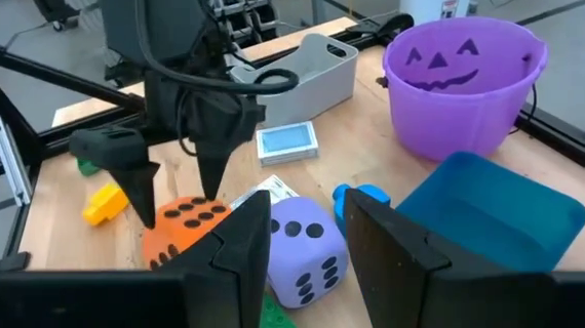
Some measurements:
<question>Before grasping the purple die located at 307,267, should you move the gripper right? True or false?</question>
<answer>True.</answer>
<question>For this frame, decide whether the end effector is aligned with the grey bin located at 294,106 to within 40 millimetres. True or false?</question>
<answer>False.</answer>
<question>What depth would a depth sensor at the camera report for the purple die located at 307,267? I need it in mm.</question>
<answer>296 millimetres.</answer>
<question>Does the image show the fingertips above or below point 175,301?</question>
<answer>Above.</answer>
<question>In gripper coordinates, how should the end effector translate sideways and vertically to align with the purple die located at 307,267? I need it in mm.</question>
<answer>19 millimetres right, 150 millimetres down.</answer>
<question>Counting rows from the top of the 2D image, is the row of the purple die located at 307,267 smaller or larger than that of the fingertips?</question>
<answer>Larger.</answer>
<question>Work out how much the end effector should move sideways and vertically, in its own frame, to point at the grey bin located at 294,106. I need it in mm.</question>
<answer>21 millimetres right, 71 millimetres down.</answer>
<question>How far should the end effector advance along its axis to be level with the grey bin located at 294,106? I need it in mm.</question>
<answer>419 millimetres.</answer>
